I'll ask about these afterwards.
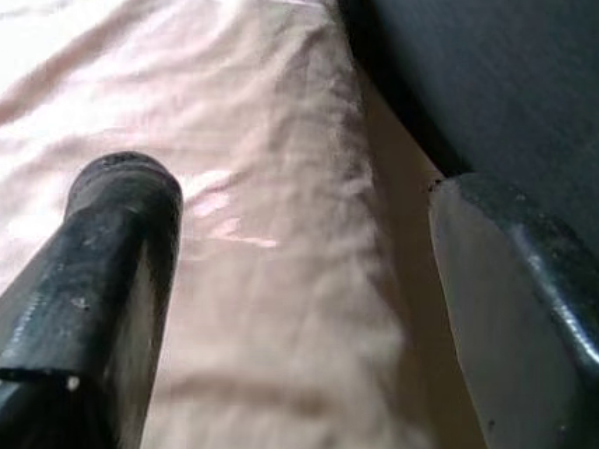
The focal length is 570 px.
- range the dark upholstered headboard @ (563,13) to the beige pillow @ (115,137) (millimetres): 301
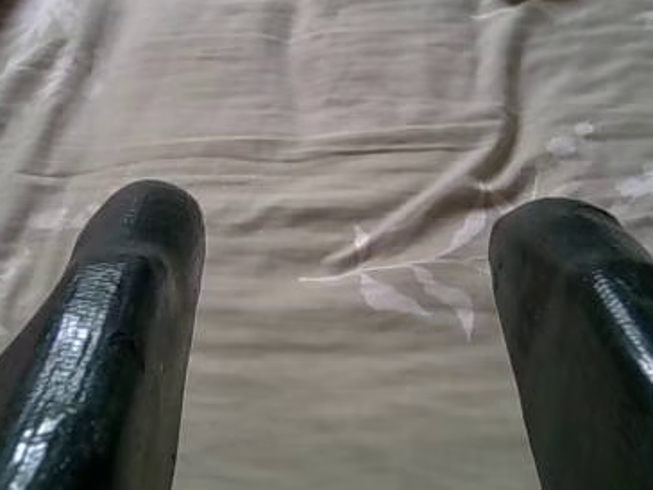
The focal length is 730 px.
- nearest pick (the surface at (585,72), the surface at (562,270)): surface at (562,270)
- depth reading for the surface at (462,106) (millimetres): 473
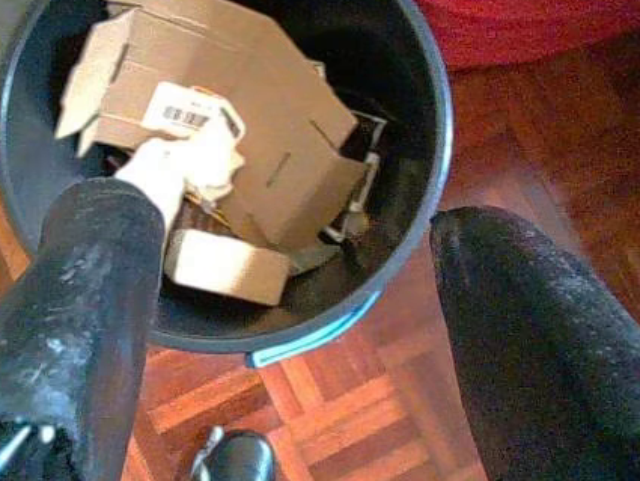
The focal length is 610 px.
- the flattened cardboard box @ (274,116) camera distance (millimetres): 459
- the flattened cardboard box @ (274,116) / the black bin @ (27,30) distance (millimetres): 189
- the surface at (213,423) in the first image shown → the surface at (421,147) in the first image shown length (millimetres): 393
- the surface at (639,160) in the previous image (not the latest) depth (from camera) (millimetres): 435
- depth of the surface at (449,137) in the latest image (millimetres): 380
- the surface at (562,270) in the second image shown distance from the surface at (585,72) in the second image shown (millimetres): 434
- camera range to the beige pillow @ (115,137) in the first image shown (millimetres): 319
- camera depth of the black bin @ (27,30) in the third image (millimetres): 391
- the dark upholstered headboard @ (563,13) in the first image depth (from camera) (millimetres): 363
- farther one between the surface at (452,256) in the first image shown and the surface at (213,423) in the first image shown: surface at (213,423) in the first image shown
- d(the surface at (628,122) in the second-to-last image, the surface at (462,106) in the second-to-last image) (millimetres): 102
